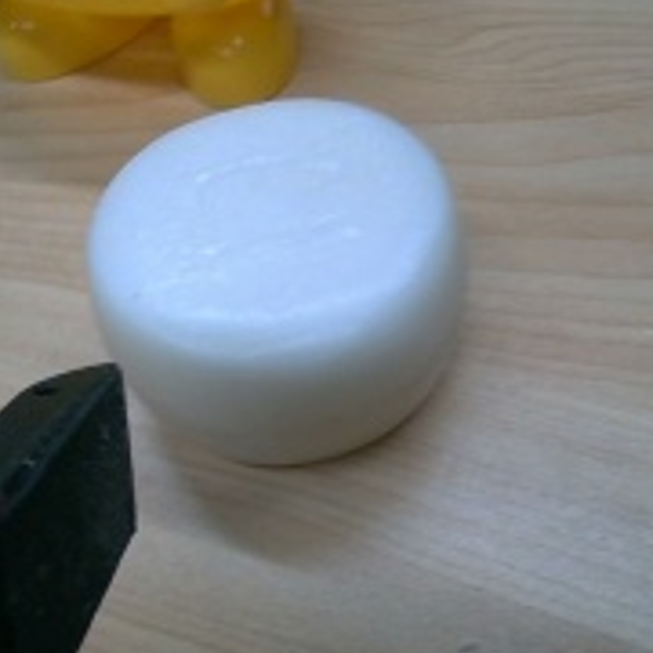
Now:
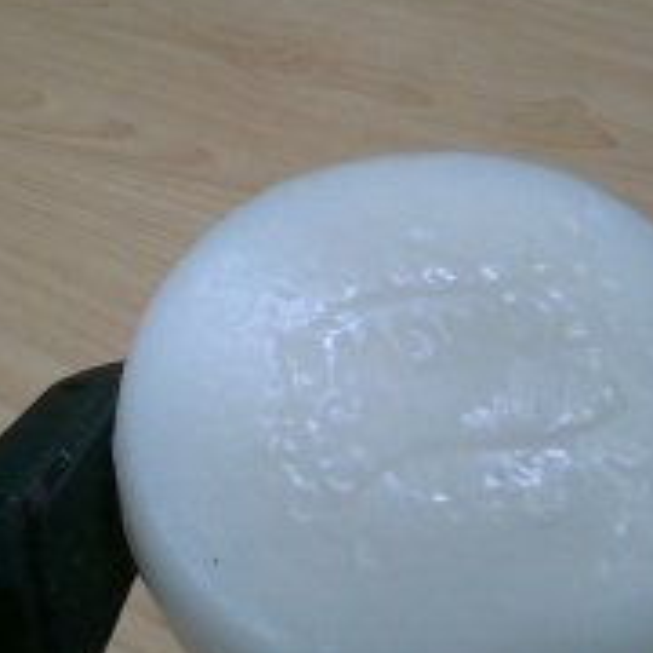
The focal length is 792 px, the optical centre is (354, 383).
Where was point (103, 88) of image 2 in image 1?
out of view
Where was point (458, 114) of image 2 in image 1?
out of view
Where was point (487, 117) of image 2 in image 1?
out of view
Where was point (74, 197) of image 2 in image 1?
out of view
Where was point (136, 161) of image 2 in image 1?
out of view
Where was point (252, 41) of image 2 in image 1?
out of view
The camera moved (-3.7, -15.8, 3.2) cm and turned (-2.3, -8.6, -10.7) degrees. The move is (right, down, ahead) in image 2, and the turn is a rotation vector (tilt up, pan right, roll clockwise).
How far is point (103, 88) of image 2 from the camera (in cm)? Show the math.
Match in image 1: out of view, so can't triangulate
Estimated depth ≈ 31.5 cm
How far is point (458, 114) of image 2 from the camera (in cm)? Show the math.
Match in image 1: out of view, so can't triangulate
Estimated depth ≈ 28.3 cm
